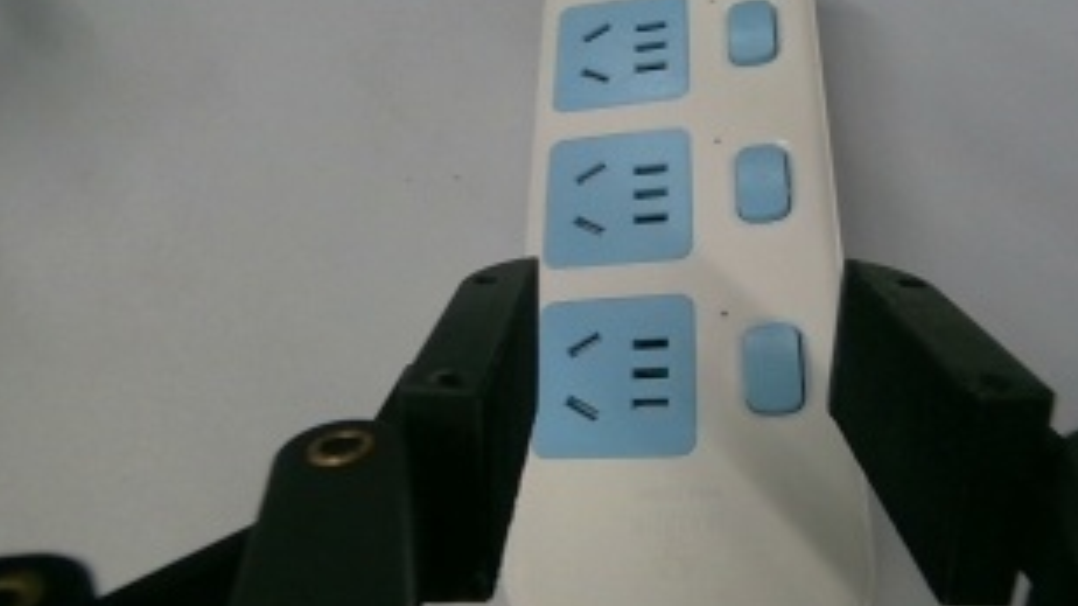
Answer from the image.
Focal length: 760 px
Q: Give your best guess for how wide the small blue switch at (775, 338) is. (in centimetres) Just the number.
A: 1.1
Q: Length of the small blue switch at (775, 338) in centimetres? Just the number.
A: 1.8
